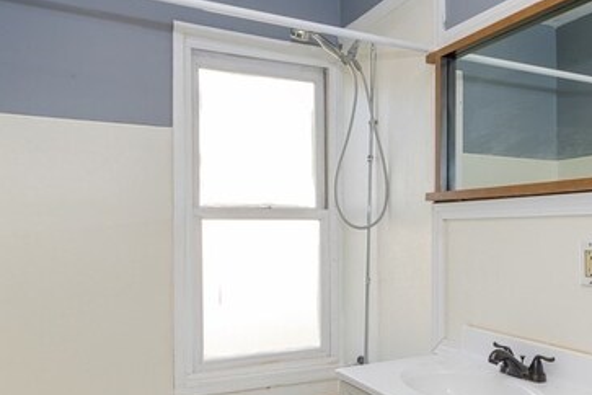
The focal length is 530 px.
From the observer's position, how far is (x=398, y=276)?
2.08 m

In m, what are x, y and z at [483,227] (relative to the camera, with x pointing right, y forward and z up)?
(0.60, 1.61, -0.10)

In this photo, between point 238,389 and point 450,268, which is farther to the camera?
point 238,389

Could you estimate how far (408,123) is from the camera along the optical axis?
2057 millimetres

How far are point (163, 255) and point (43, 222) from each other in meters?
0.45

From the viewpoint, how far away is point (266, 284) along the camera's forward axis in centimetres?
250

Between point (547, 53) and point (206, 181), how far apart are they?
4.90ft

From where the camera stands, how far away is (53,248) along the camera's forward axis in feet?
7.00

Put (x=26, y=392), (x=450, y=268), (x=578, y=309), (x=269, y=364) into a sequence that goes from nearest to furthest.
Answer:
(x=578, y=309)
(x=450, y=268)
(x=26, y=392)
(x=269, y=364)

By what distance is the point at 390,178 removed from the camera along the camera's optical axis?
2.16 m

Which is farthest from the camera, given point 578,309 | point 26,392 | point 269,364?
point 269,364

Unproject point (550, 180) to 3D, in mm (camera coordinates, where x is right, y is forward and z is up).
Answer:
(717, 1416, 49)

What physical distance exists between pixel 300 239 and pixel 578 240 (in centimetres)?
147

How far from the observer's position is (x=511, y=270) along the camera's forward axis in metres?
1.48

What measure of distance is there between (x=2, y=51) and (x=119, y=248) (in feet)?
2.68

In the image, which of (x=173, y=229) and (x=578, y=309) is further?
(x=173, y=229)

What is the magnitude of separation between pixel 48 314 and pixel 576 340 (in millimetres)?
1862

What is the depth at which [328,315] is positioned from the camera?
255cm

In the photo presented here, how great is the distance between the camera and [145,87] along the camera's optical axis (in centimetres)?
229

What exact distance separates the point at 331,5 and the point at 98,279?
1620 mm

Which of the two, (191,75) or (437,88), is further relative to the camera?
(191,75)

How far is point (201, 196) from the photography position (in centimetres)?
240

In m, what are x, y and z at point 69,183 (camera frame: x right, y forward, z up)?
(-0.86, 2.17, 0.04)
